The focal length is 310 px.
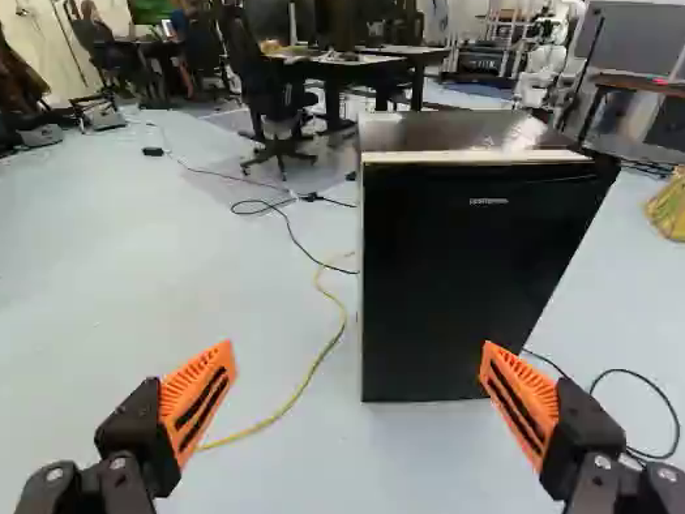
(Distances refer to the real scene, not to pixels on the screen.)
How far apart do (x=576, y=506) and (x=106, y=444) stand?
0.493 ft

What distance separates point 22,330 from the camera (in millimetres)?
1311

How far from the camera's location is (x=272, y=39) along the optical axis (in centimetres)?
236.4

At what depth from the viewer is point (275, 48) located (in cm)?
228.1

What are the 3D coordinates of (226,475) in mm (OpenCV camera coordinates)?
(-322, 607, 828)

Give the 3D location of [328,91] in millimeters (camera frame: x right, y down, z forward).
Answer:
(-149, -1775, 3540)

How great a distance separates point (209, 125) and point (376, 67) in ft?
9.11

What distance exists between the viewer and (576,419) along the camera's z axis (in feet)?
0.34

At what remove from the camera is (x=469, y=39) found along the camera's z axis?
5318 mm

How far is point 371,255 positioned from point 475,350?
1.481 ft

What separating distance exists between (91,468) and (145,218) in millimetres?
2330

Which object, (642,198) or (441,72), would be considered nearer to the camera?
(642,198)

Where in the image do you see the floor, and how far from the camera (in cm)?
(71,335), 128.2 cm

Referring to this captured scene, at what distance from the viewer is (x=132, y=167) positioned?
2865 millimetres

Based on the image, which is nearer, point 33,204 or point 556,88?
point 33,204

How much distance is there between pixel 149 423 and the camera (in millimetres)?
109

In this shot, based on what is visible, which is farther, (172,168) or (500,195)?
(172,168)

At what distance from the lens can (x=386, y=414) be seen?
0.95 metres
